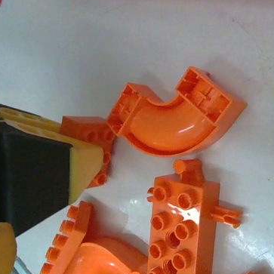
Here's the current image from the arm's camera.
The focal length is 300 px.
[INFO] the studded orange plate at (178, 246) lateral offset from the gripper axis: Right 0.4 inches.
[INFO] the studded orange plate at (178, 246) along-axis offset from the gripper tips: 1.8 inches.
